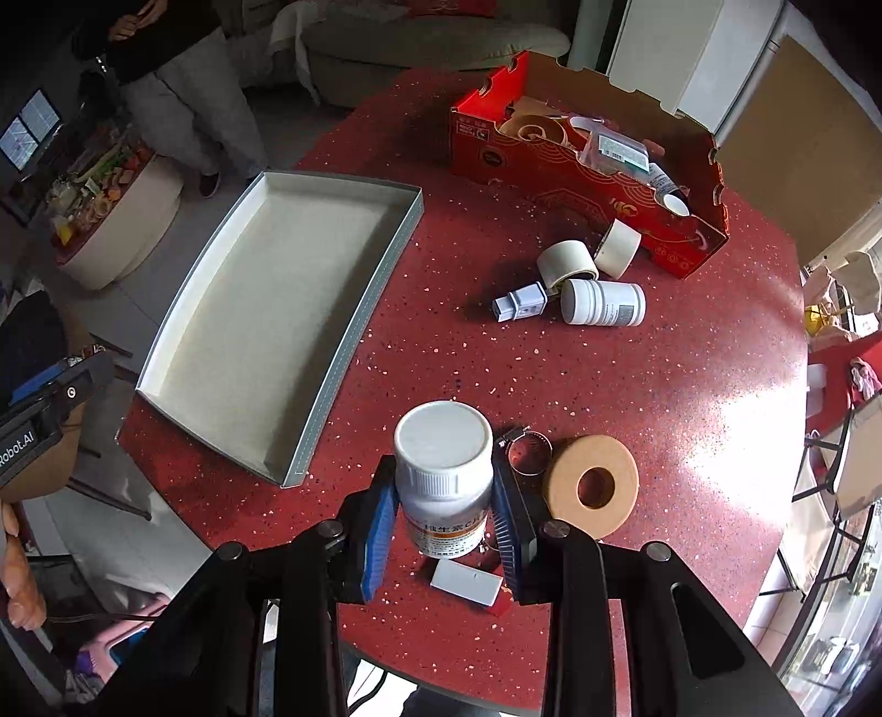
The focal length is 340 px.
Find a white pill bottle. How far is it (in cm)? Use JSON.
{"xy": [442, 439], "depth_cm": 9.9}
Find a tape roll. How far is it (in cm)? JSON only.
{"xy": [611, 499], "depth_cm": 23.2}
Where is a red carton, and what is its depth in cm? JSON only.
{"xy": [546, 170], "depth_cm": 27.2}
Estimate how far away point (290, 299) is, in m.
0.292
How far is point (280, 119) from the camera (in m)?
1.168
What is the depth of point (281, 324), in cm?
28.6
